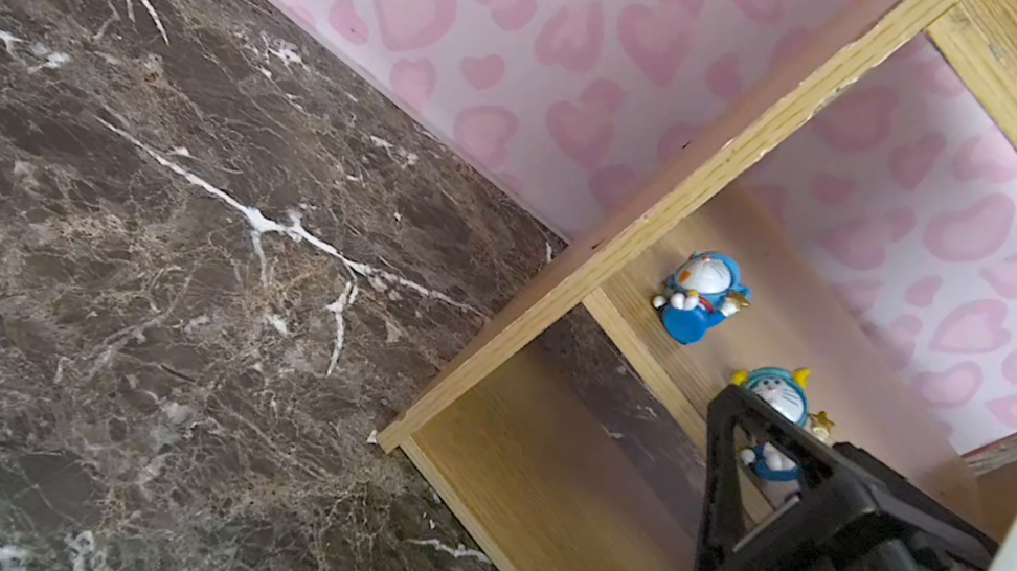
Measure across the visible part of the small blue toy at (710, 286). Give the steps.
True size ~ 4.5 cm
Opposite edges: (662, 322), (738, 267)
Size in the image = sqrt((738 - 662)**2 + (322 - 267)**2) = 94 px
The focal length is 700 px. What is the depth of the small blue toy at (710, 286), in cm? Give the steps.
Distance = focal length * true size / size in the image = 700 * 4.5 / 94 = 33.5 cm
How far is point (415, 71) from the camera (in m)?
0.61
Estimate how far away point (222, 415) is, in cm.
35.5
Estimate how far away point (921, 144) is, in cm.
60.2
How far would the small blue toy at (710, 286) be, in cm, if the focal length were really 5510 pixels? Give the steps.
Distance = focal length * true size / size in the image = 5510 * 4.5 / 94 = 263.8 cm
